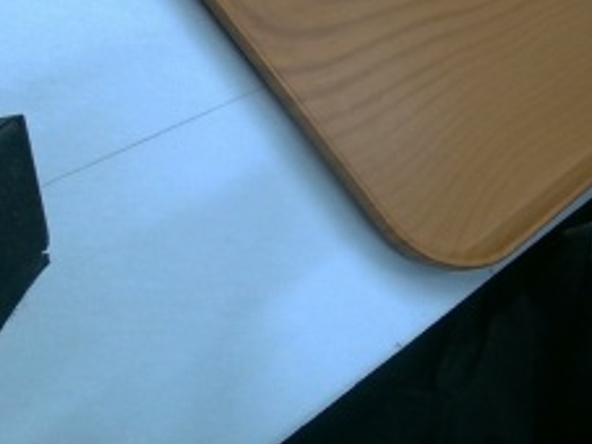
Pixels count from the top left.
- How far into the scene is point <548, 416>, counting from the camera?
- About 9.8 inches.
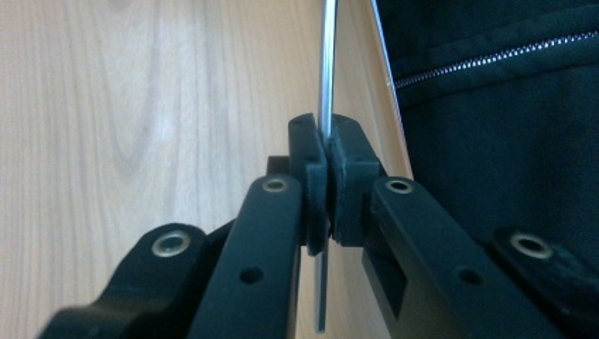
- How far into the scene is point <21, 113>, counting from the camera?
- About 6.5 inches.
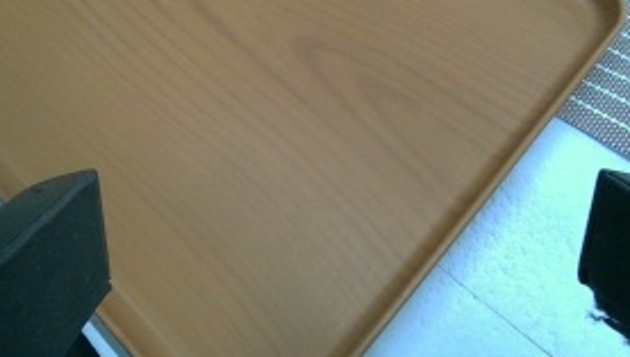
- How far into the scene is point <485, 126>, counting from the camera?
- About 8.3 inches.
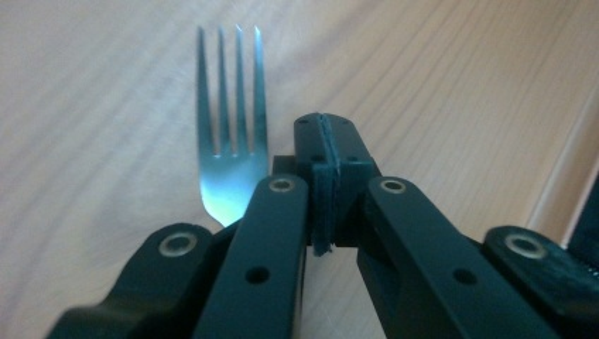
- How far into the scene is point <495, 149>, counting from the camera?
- About 5.4 inches.
